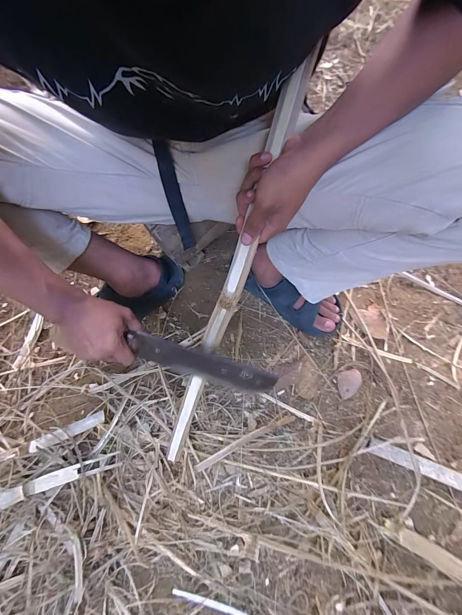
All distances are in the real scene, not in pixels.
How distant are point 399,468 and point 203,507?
35.9 cm

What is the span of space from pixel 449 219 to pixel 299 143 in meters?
0.162

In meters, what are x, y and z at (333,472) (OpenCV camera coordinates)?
(0.185, 0.297, 0.487)

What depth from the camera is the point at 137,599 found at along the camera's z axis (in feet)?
1.369

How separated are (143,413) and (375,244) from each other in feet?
1.576

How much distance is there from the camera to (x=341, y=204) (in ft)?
1.041

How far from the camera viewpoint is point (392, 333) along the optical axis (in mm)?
588

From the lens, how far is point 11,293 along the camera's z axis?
1.051 ft

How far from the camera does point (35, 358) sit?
0.598 meters

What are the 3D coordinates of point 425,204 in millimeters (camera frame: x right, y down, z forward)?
(190, -101, 264)

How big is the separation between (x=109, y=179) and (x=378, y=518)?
2.273ft

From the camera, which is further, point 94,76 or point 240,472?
point 240,472

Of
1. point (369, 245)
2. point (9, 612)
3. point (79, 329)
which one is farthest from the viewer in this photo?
point (9, 612)

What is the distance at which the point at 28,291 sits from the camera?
0.331 meters

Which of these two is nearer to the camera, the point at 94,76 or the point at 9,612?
the point at 94,76

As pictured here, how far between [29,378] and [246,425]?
0.478 m

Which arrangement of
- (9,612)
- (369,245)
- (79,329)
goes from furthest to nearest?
(9,612) → (79,329) → (369,245)

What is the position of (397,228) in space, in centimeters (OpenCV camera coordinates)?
(17.8, -8.4, 28.9)

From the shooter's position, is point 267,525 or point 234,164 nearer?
point 234,164

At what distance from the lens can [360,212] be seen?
1.002 ft

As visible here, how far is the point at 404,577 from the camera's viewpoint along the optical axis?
1.420ft

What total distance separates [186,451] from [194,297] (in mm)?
313

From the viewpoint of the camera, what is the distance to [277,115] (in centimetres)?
29.8
